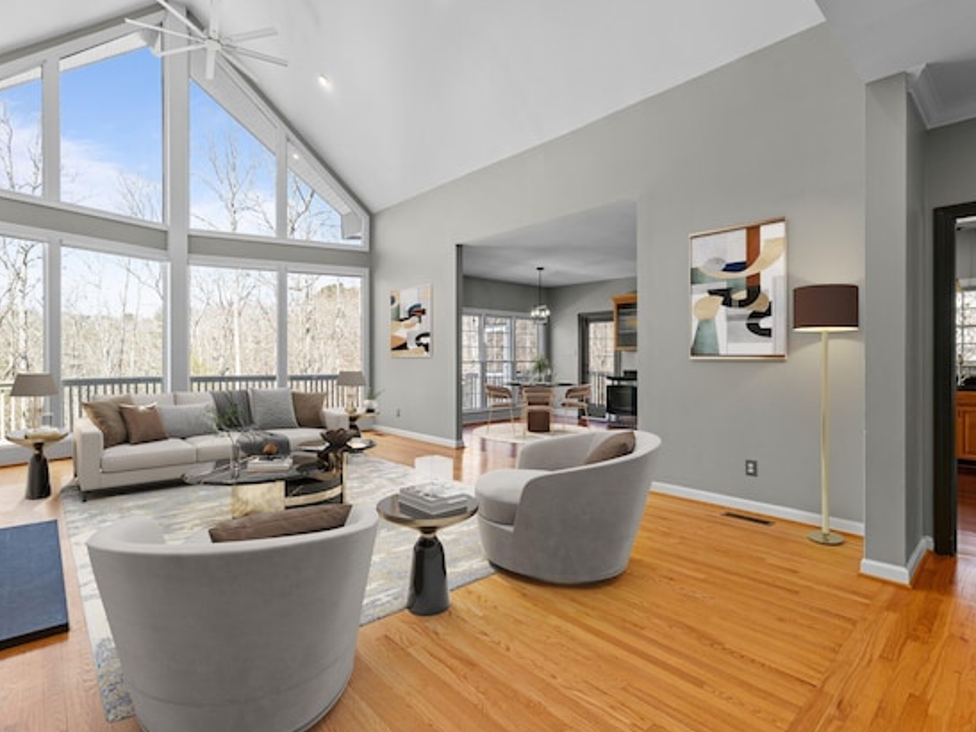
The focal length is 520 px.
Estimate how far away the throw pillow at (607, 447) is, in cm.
285.7
